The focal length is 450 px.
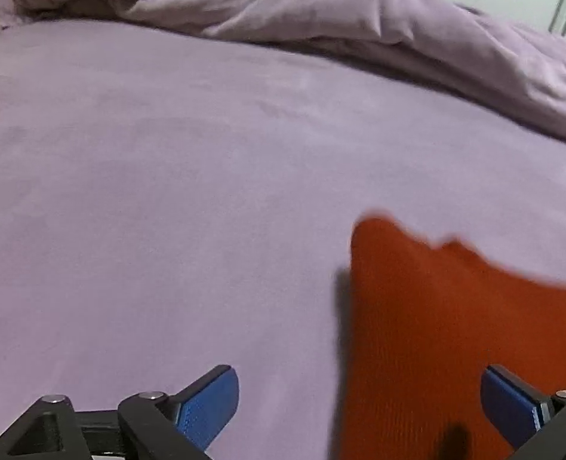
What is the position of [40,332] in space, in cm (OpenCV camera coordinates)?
(-15.2, 5.8, 24.0)

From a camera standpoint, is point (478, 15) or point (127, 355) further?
point (478, 15)

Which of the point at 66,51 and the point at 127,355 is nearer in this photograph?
the point at 127,355

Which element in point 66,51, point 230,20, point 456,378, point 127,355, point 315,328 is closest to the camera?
point 456,378

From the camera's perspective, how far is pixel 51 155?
40.0 centimetres

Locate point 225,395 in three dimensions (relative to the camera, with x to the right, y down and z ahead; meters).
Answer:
(-0.019, 0.051, 0.132)

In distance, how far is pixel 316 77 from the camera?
669mm

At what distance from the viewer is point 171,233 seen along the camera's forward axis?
1.079ft

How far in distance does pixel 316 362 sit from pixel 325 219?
0.146 m

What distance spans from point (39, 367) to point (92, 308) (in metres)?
0.054

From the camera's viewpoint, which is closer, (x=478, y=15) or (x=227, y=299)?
(x=227, y=299)

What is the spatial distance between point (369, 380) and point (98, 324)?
0.164 m

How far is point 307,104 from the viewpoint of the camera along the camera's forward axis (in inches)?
22.38

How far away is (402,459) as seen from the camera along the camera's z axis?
0.527 ft

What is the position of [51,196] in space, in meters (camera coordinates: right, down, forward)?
(-0.201, -0.032, 0.348)

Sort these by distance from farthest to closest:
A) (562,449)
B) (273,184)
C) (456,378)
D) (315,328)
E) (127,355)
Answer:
(273,184) → (315,328) → (127,355) → (456,378) → (562,449)

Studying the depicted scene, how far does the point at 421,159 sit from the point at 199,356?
353 mm

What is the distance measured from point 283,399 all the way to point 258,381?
1.8 cm

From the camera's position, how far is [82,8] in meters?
0.858

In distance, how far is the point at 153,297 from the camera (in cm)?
27.7

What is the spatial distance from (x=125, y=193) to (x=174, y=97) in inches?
8.70

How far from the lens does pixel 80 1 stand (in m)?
0.850

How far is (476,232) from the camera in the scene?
381 mm
